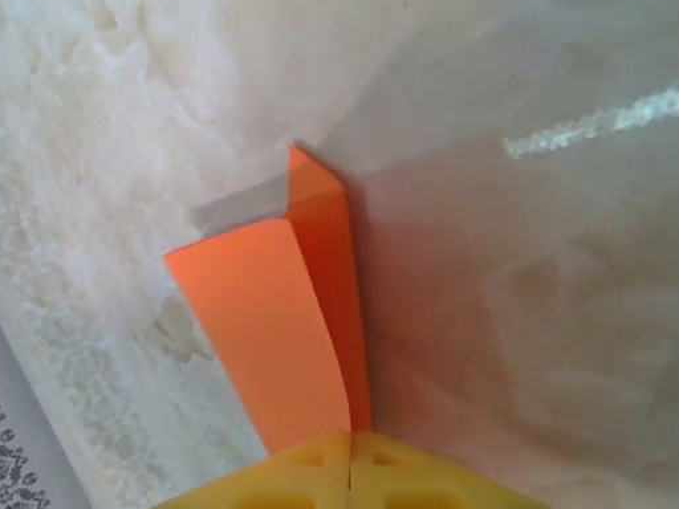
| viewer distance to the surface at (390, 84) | 9 cm |
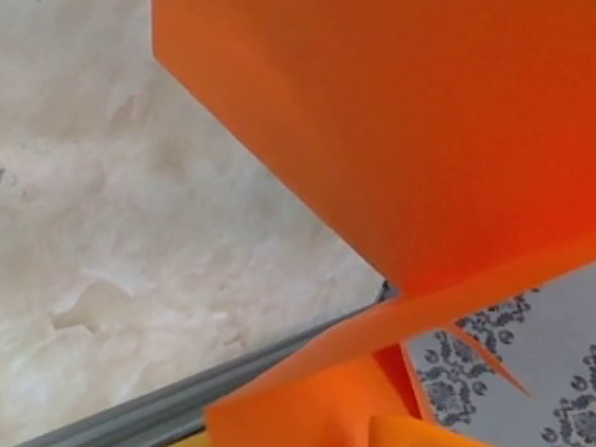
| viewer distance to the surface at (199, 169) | 37 cm |
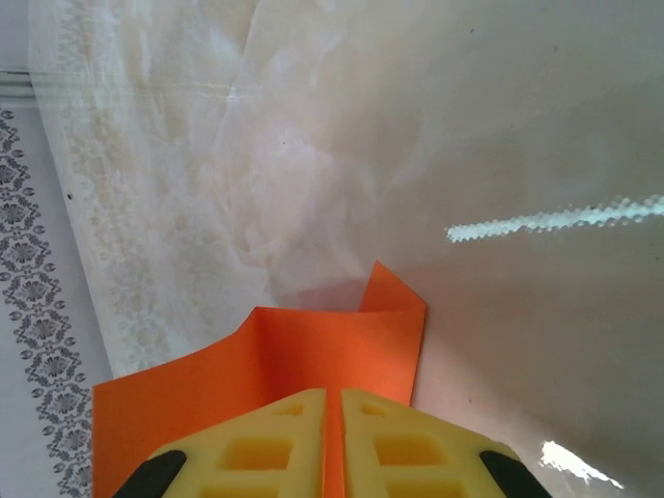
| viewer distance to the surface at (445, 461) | 6 cm |
